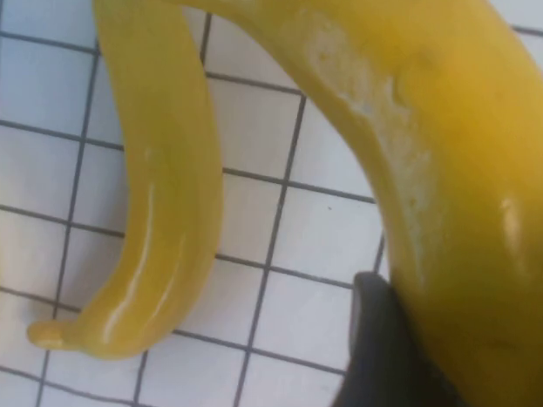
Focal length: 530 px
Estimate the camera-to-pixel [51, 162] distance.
Pixel [51, 162] sits about 241 millimetres away.
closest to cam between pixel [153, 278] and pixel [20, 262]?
Pixel [153, 278] is closest.
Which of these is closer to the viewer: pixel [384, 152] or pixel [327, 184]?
Pixel [384, 152] is closer to the camera.
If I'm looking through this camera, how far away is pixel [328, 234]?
Approximately 242 millimetres.
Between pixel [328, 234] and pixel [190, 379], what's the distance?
They're about 96 millimetres apart.
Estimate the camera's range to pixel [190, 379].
Estimated at 251 millimetres.
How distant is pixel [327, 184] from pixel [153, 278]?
87 millimetres or so.
